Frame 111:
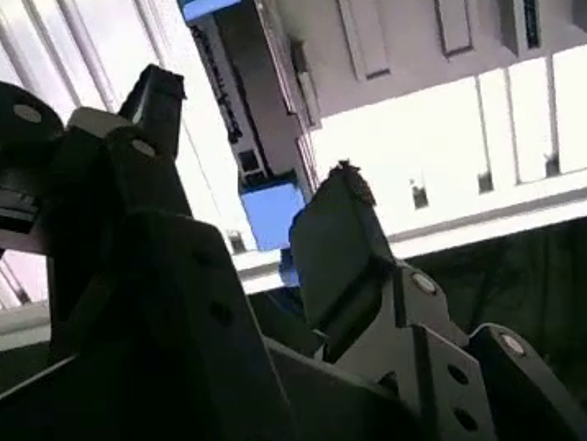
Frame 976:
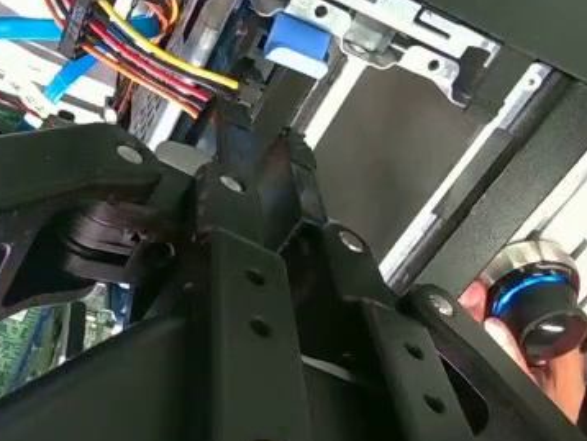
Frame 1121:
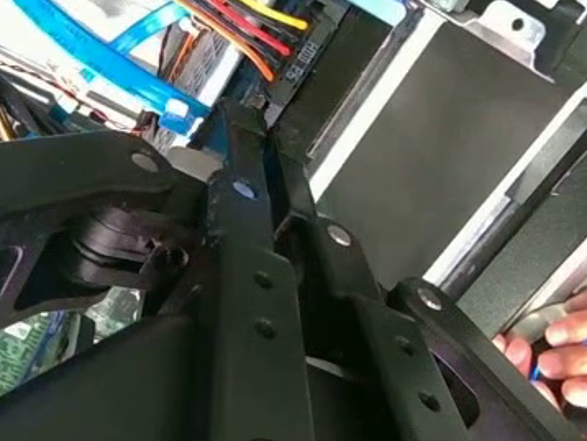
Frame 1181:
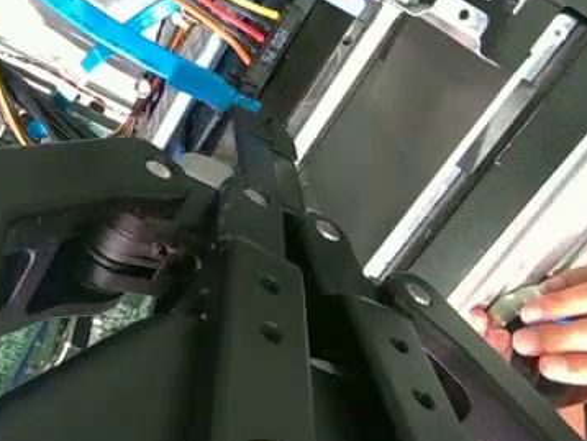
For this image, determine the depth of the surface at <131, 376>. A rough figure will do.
about 7 cm
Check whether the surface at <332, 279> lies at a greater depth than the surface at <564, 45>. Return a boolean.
false
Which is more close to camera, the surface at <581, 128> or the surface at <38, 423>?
the surface at <38, 423>
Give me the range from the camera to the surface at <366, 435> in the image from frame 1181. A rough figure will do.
about 9 cm
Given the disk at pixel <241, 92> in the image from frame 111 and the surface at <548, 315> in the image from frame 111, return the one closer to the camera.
the disk at pixel <241, 92> in the image from frame 111
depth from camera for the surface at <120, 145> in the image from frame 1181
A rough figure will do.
about 11 cm
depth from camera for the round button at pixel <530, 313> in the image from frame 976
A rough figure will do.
about 43 cm
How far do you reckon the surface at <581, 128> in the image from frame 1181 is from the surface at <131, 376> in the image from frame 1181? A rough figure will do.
about 16 cm
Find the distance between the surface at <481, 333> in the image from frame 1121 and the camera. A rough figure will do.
about 12 cm
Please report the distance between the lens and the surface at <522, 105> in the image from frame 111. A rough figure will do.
about 39 cm
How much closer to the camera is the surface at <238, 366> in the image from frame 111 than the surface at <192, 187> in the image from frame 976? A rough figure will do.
5 cm
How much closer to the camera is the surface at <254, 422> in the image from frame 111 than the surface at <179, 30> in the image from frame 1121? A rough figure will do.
18 cm
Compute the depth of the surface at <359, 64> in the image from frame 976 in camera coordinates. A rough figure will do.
about 18 cm
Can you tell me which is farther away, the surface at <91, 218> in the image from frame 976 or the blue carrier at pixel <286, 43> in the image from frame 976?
the blue carrier at pixel <286, 43> in the image from frame 976
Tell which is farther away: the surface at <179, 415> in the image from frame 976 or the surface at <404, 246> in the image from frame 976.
the surface at <404, 246> in the image from frame 976
